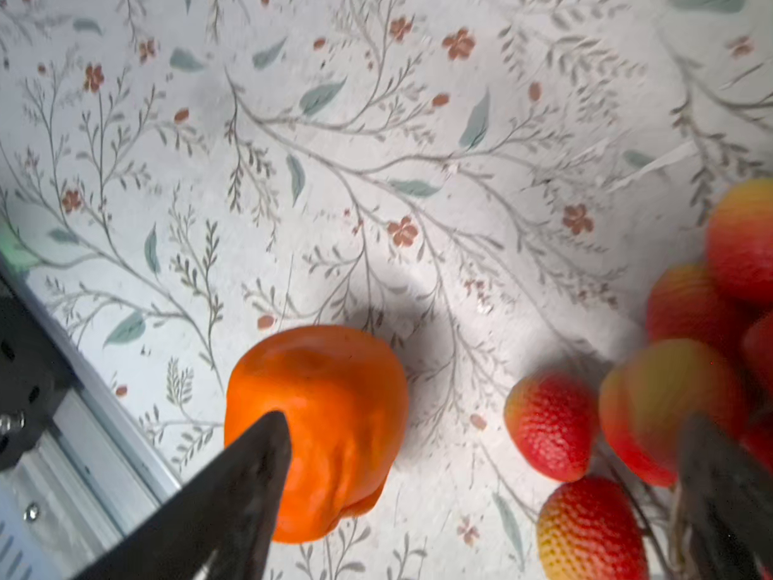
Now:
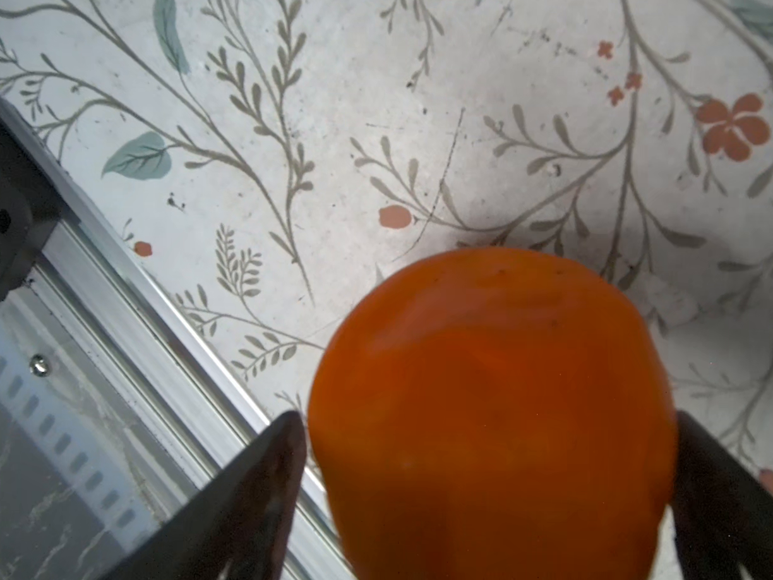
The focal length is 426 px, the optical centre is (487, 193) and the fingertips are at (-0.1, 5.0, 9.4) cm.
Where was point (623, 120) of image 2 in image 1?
[360, 241]
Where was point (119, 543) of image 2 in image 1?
out of view
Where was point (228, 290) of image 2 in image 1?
[172, 403]
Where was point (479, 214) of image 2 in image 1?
[306, 307]
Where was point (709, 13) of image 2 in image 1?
[381, 189]
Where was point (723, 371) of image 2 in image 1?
[435, 358]
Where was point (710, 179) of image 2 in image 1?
[401, 257]
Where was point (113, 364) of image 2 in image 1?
[87, 498]
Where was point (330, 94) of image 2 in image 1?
[230, 264]
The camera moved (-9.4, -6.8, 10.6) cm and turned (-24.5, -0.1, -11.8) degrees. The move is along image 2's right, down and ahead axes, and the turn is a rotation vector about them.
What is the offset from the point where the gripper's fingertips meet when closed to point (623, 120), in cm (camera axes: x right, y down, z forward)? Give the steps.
Same point in image 1: (360, 241)
Lens distortion: small
Corrected for the turn = (360, 241) rotated by (24.5, 0.1, 11.8) degrees = (366, 26)
Shift in x = 366 - 623 = -257 px
Pixels from centre = 366 - 487 = -121 px
Depth = (focal length × move right - pixels from centre × move ahead) / shift = (426 × (-9.4) - (-121) × 10.6) / (-257) = (-4004.4 - (-1282.6)) / (-257) = -2721.8 / (-257) = 10.6 cm
Right of the camera = (x - centre x) × depth / focal length = (623 - 487) × 10.6 / 426 = 3.4 cm
Down from the camera = (y - centre y) × depth / focal length = (120 - 193) × 10.6 / 426 = -1.8 cm
Offset = (right, down, depth) - fingertips = (3.4, -1.8, 10.6) - (-0.1, 5.0, 9.4) = (3.5, -6.8, 1.2) cm
Between the fingers? no
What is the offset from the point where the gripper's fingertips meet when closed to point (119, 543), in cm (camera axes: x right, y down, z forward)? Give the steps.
Same point in image 1: out of view, so can't triangulate
Estimated depth ≈ 20.2 cm
Right of the camera ≈ -17.5 cm
Down from the camera ≈ 15.6 cm
Offset = (right, down, depth) - fingertips = (-17.5, 15.6, 20.2) - (-0.1, 5.0, 9.4) = (-17.4, 10.6, 10.8) cm
Between the fingers? no
